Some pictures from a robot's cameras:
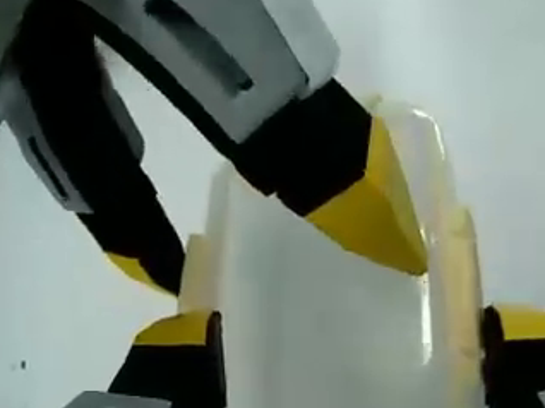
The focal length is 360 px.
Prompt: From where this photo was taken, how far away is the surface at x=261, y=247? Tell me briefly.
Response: It's 230mm away.

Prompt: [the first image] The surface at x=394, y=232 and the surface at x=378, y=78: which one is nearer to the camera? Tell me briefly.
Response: It looks like the surface at x=394, y=232 is nearer.

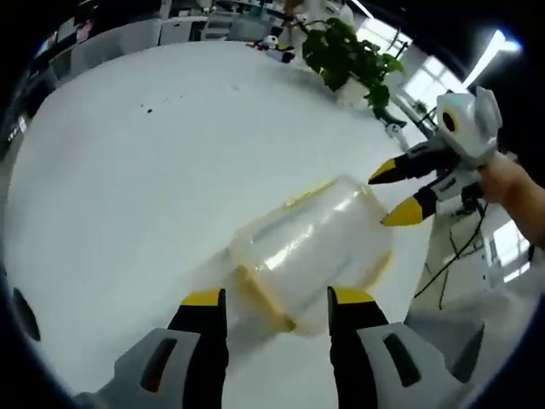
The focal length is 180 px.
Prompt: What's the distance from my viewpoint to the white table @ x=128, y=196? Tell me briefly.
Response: 170mm or so.

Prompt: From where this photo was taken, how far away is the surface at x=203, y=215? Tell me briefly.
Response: Approximately 200mm.

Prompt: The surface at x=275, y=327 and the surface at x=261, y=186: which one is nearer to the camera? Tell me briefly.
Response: The surface at x=275, y=327, it seems.

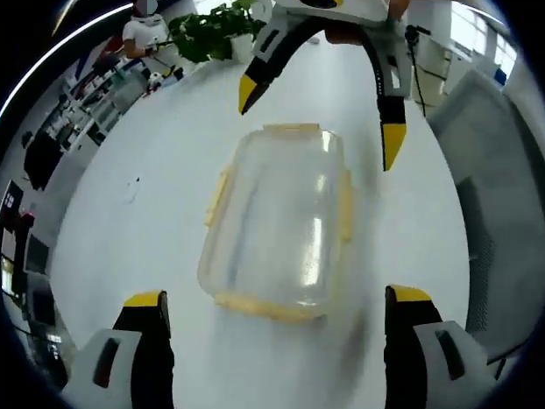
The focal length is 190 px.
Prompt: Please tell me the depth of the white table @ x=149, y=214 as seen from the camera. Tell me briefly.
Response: About 267mm.

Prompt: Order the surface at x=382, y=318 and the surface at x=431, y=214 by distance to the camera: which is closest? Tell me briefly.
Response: The surface at x=382, y=318 is nearer the lens.

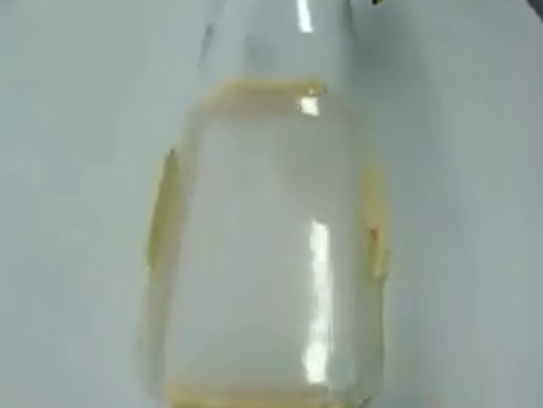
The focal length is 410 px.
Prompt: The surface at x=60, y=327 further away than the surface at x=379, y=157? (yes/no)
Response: no

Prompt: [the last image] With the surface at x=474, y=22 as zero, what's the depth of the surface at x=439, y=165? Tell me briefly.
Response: -71mm.

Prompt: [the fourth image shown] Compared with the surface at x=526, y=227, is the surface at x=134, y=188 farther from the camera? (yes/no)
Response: yes

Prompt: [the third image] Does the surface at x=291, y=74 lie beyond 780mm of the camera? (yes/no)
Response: no

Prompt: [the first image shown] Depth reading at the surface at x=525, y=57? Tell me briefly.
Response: Somewhere near 195mm.

